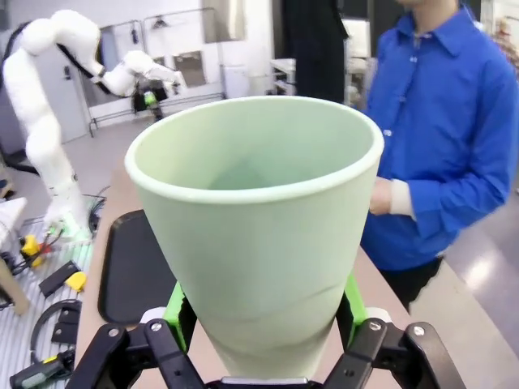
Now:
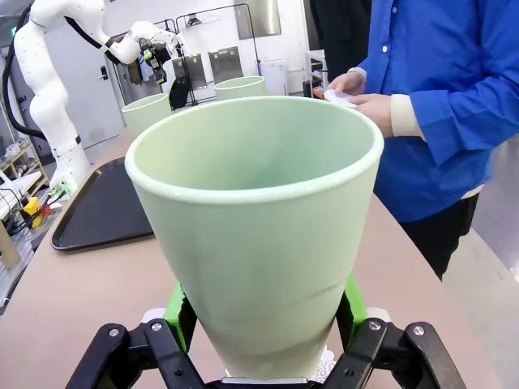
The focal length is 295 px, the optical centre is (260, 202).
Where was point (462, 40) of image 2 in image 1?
[458, 144]
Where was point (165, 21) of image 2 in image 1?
[132, 22]
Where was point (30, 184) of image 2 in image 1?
[15, 214]
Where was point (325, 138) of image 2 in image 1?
moved
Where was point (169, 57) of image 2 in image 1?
[168, 97]
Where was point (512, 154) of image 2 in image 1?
hidden
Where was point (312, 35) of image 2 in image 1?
[278, 43]
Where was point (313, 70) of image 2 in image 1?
[277, 79]
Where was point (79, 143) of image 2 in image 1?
[76, 180]
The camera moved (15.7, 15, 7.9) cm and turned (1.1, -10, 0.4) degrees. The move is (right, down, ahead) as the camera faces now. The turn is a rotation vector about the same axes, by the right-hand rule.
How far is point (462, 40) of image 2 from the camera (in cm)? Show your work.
Same point in image 1: (458, 144)
Lens distortion: too large to triangulate
Depth ≈ 34.3 cm
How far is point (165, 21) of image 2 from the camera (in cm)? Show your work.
Same point in image 1: (132, 22)
Lens distortion: too large to triangulate
Depth ≈ 332.8 cm
